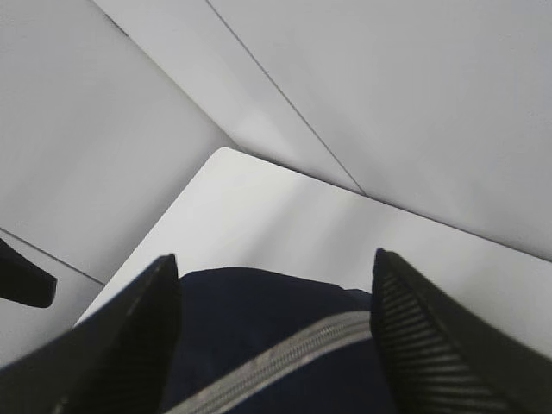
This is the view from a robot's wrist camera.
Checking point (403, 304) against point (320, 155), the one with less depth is point (403, 304).
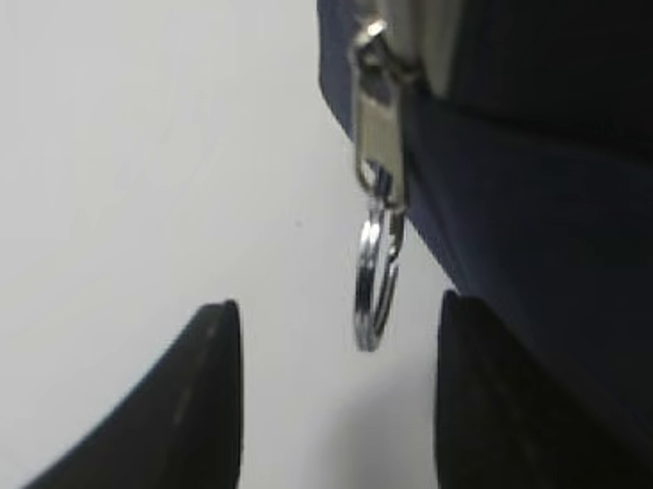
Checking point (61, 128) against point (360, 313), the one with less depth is point (360, 313).
